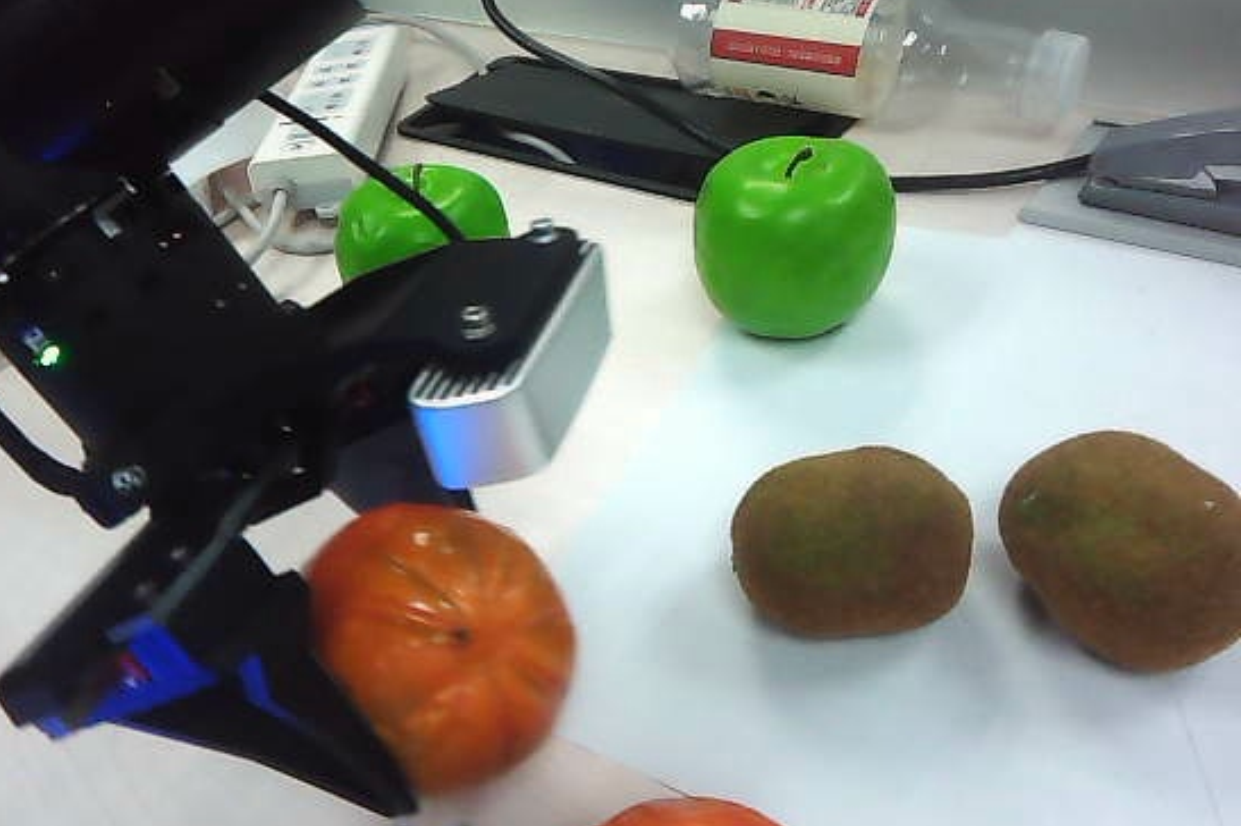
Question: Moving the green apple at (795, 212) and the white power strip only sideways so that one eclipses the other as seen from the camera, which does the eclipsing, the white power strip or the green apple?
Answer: the green apple

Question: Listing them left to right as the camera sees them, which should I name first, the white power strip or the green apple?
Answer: the white power strip

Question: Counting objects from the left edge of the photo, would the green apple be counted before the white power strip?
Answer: no

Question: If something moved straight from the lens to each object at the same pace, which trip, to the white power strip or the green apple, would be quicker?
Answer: the green apple

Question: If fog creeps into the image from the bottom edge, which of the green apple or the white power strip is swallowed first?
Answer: the green apple

